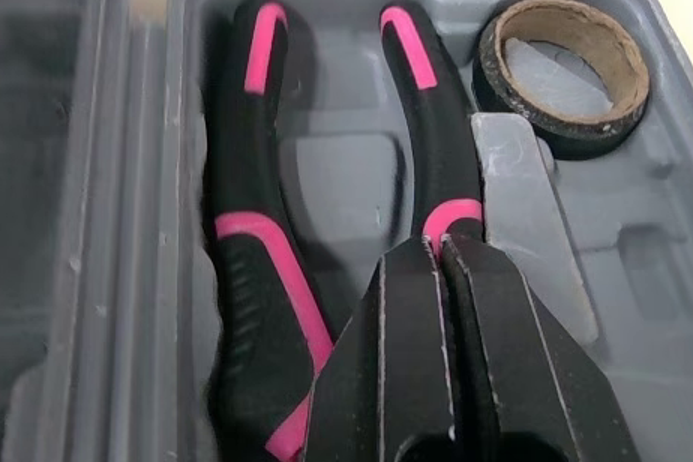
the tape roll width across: 40 mm
